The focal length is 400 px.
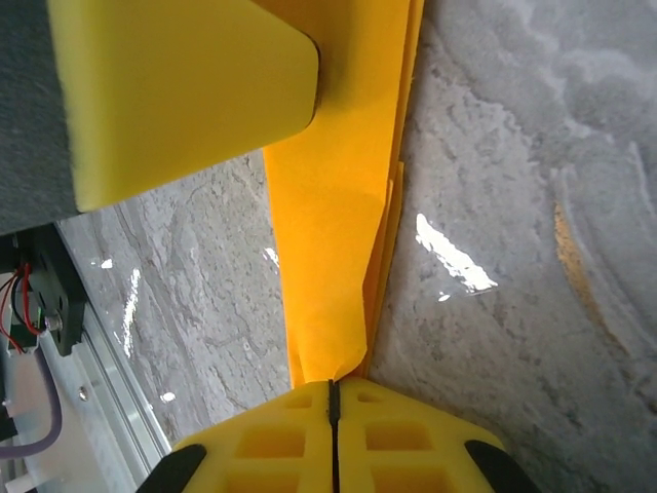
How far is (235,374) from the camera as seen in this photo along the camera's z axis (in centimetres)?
13.1

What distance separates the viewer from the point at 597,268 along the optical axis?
0.186 feet

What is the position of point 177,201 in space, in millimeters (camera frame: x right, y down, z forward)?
(-53, -16, 138)

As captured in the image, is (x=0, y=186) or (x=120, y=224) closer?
(x=0, y=186)

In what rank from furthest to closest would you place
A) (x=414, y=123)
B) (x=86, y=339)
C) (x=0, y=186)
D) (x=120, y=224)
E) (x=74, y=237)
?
1. (x=86, y=339)
2. (x=74, y=237)
3. (x=120, y=224)
4. (x=414, y=123)
5. (x=0, y=186)

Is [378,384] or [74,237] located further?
[74,237]

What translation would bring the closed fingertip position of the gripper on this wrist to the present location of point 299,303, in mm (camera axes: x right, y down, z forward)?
(-8, -22, 2)

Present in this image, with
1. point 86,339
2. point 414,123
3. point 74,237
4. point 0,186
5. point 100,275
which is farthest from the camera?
point 86,339

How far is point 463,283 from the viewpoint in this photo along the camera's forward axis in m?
0.071

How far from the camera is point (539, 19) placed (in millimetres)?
56

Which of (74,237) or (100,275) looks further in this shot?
(74,237)

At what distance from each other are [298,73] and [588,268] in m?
0.053

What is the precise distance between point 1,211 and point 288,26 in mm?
48

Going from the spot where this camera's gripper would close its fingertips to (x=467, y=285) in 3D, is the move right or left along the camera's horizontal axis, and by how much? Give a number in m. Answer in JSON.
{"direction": "right", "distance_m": 0.023}

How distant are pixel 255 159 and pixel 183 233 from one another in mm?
50

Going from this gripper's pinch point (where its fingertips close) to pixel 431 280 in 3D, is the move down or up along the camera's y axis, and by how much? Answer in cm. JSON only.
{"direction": "up", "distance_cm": 2.9}

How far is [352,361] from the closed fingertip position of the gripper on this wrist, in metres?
0.013

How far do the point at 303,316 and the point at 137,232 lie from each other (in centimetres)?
10.5

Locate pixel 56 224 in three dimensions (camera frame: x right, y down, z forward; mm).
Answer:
(-175, -14, 254)

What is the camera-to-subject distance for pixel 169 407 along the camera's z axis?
17.6 cm

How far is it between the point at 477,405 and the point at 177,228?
112 millimetres

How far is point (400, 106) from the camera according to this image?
0.233ft

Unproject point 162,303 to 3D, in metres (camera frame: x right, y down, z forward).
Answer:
(-0.068, 0.023, 0.162)

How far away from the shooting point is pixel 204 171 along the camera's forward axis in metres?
0.123

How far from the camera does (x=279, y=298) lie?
108 millimetres

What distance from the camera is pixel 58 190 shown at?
5.1 cm

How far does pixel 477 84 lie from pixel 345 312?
0.050 metres
